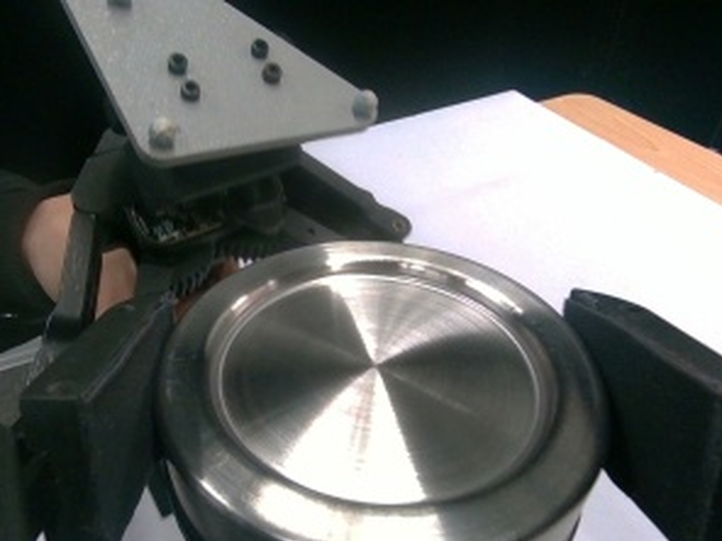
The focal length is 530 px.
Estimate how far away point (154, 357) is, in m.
0.08
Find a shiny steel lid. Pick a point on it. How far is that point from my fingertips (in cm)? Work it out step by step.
Where the fingertips would meet: pixel (363, 322), depth ≈ 11.2 cm
Shiny steel lid: pixel (381, 403), depth ≈ 7.6 cm
Ahead = object depth - fingertip depth = 7.6 - 11.2 = -3.6 cm
Right of the fingertips ≈ 0.0 cm
Down from the fingertips ≈ 0.9 cm
Distance = √(ahead² + right² + down²) = √((-3.6)² + 0.0² + 0.9²) = 3.7 cm
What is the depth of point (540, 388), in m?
0.08
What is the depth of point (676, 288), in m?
0.34
